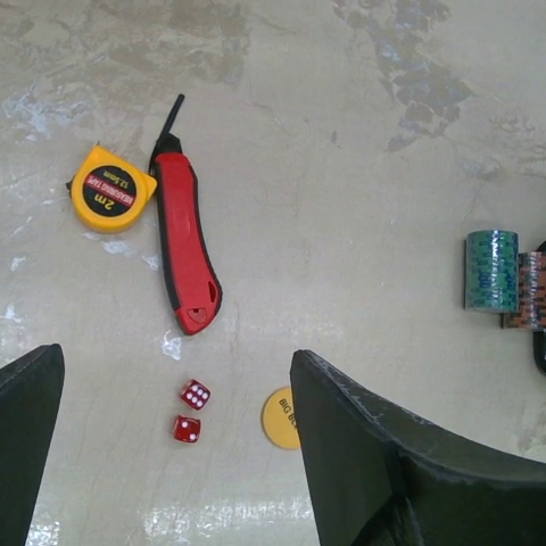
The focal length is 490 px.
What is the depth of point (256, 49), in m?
0.434
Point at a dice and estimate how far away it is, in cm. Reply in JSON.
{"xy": [196, 393], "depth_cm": 36.8}
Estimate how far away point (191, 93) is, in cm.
41.5
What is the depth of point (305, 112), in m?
0.435
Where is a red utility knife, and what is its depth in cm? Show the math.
Position in the image: (192, 283)
Opposite edges: (162, 128), (201, 329)
Apparent size = √((201 - 162)² + (329 - 128)²) = 205 px
Physical size ≈ 16.7 cm
Distance = focal length × physical size / apparent size = 490 × 16.7 / 205 = 39.9 cm
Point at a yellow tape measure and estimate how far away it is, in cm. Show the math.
Position in the image: (112, 190)
Opposite edges: (88, 227), (127, 162)
Apparent size = √((127 - 88)² + (227 - 162)²) = 76 px
Physical size ≈ 5.7 cm
Distance = focal length × physical size / apparent size = 490 × 5.7 / 76 = 36.8 cm
